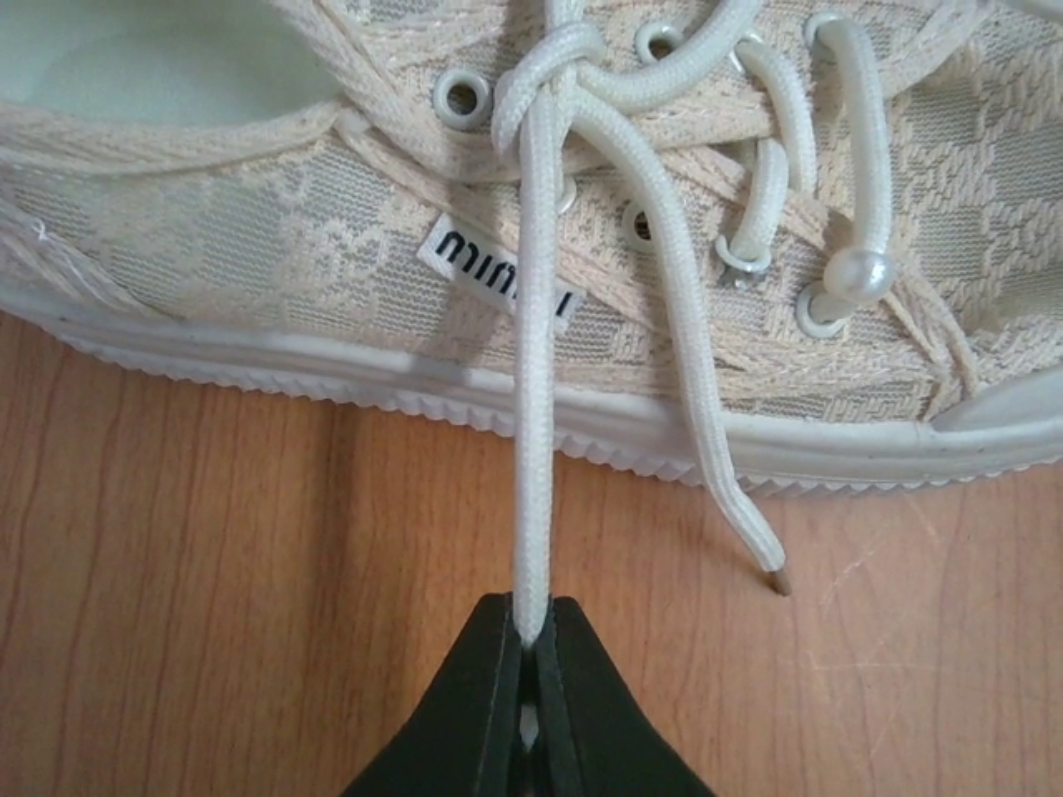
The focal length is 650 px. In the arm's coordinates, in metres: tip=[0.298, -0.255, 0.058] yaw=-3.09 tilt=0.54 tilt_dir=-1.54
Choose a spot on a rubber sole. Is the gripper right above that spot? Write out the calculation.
Rubber sole: at (628, 432)
Going straight down, the gripper lands at: (530, 636)
Error right in the image ≈ 0.017 m
Error up in the image ≈ 0.031 m
Image right, in the arm's axes = (cos(yaw), sin(yaw)) = (cos(-3.09), sin(-3.09)) = (-0.999, -0.052)
Image up, in the arm's axes = (-sin(yaw), cos(yaw)) = (0.052, -0.999)
Move = error right × image right + error up × image up = 0.017 × (-0.999, -0.052) + 0.031 × (0.052, -0.999) = (-0.015, -0.032) m
New position = tip + move = (0.298, -0.255) + (-0.015, -0.032) = (0.283, -0.287) m
Distance to move = √((-0.015)² + (-0.032)²) = 0.035 m
Lined up (within 0.02 m)? 0.035 ≥ 0.02, so no
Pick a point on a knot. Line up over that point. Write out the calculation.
Knot: at (573, 42)
Going straight down, the gripper lands at: (530, 636)
Error right in the image ≈ 0.005 m
Error up in the image ≈ 0.082 m
Image right, in the arm's axes = (cos(yaw), sin(yaw)) = (cos(-3.09), sin(-3.09)) = (-0.999, -0.052)
Image up, in the arm's axes = (-sin(yaw), cos(yaw)) = (0.052, -0.999)
Move = error right × image right + error up × image up = 0.005 × (-0.999, -0.052) + 0.082 × (0.052, -0.999) = (-0.001, -0.082) m
New position = tip + move = (0.298, -0.255) + (-0.001, -0.082) = (0.297, -0.337) m
Distance to move = √((-0.001)² + (-0.082)²) = 0.082 m
Lined up before the move (within 0.02 m)? 0.082 ≥ 0.02, so no
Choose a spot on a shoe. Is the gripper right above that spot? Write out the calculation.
Shoe: at (278, 195)
Going straight down, the gripper lands at: (530, 636)
Error right in the image ≈ -0.036 m
Error up in the image ≈ 0.062 m
Image right, in the arm's axes = (cos(yaw), sin(yaw)) = (cos(-3.09), sin(-3.09)) = (-0.999, -0.052)
Image up, in the arm's axes = (-sin(yaw), cos(yaw)) = (0.052, -0.999)
Move = error right × image right + error up × image up = -0.036 × (-0.999, -0.052) + 0.062 × (0.052, -0.999) = (0.039, -0.060) m
New position = tip + move = (0.298, -0.255) + (0.039, -0.060) = (0.337, -0.315) m
Distance to move = √(0.039² + (-0.060)²) = 0.072 m
Lined up (within 0.02 m)? 0.072 ≥ 0.02, so no
